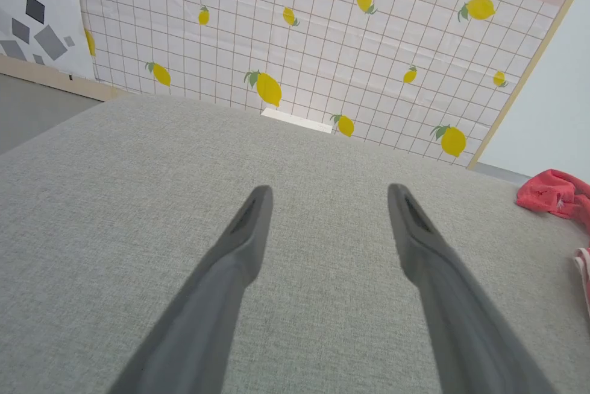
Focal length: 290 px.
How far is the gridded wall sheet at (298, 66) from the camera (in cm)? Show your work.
True size ≈ 126.4 cm
Opposite edges: (95, 66), (527, 66)
Size in the image = 527 − 95 = 432 px
Distance from the camera = focal length × true size ÷ size in the image = 290 × 126.4 ÷ 432 = 84.9 cm
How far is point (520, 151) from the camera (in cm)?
109.2
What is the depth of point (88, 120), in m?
0.32
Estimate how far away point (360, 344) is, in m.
0.17
